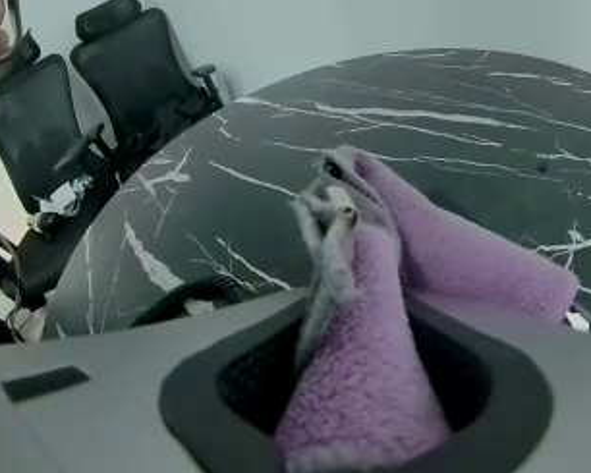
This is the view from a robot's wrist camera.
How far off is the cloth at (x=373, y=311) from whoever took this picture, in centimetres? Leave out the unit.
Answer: 8.3
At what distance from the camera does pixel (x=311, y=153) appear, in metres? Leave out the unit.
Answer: 0.345
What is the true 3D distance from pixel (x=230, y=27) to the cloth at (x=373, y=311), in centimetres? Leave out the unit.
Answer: 123.8
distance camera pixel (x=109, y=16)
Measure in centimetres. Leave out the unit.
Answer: 109.9
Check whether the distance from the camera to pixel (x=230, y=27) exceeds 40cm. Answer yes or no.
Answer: Yes
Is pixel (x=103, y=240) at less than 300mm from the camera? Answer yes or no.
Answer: No
